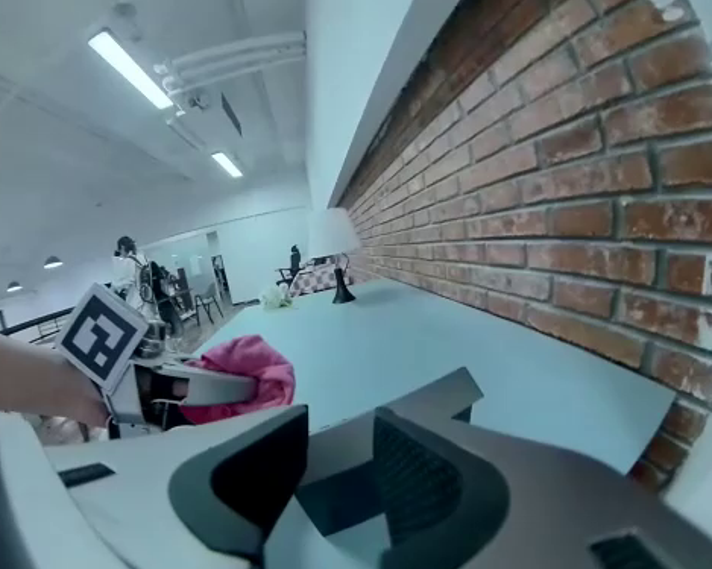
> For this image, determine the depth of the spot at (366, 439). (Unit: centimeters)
12.6
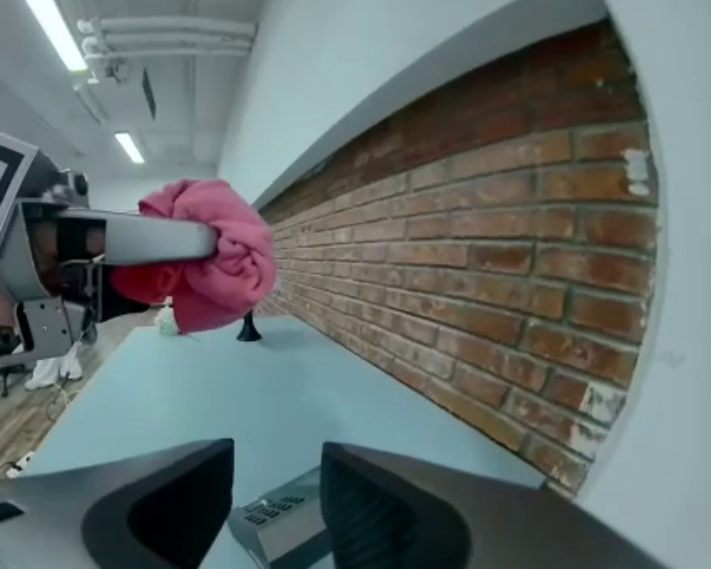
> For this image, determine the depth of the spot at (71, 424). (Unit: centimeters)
23.9
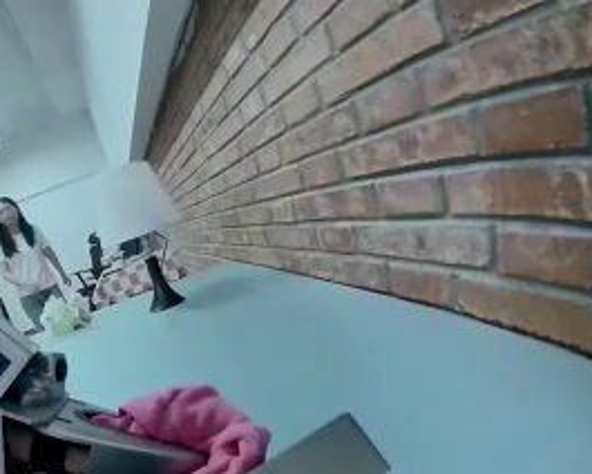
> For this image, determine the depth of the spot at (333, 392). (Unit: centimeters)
33.1
